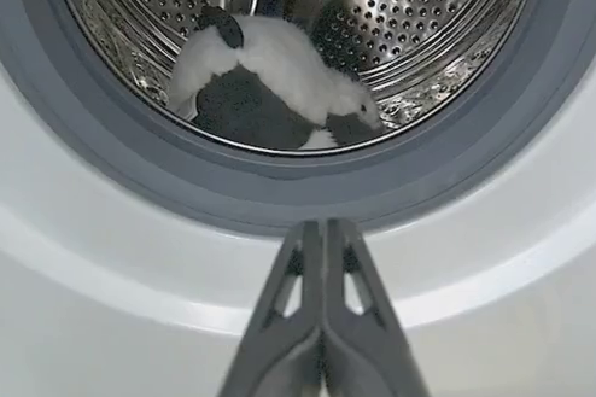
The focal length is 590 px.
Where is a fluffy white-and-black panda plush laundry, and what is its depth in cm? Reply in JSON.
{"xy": [253, 88], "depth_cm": 49.1}
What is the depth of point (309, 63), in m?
0.530
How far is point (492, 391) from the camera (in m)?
0.464
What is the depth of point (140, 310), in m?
0.409
